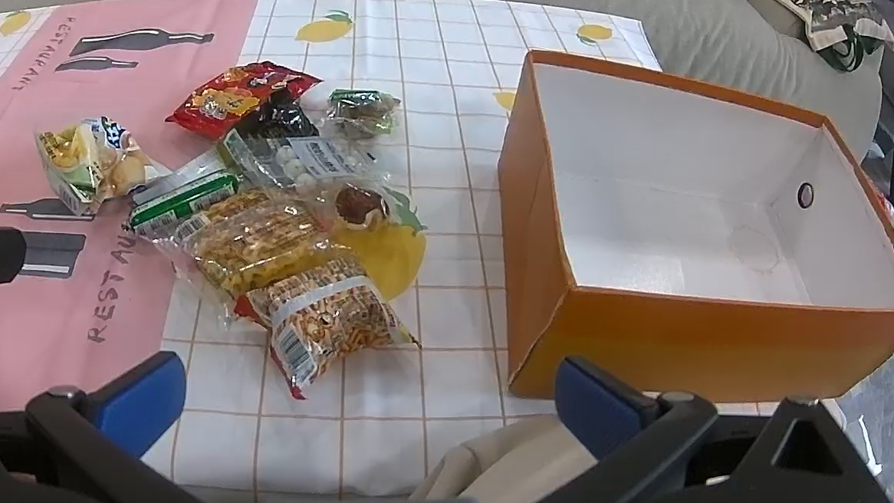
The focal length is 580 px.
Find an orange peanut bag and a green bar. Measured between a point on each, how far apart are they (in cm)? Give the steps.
Orange peanut bag: pixel (332, 319), depth ≈ 32.1 cm
Green bar: pixel (186, 201), depth ≈ 40.6 cm
Difference in the image plane ≈ 13.3 cm
Depth difference = 40.6 − 32.1 = 8.5 cm
Straight-line distance = √(difference in the image plane² + depth difference²) = √(13.3² + 8.5²) = 15.8 cm
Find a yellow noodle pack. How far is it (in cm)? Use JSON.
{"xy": [258, 243], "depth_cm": 38.0}
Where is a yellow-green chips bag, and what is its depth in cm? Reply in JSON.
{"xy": [85, 159], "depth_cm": 38.4}
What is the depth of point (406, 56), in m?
0.593
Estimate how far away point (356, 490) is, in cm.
30.2
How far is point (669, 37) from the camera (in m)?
0.766
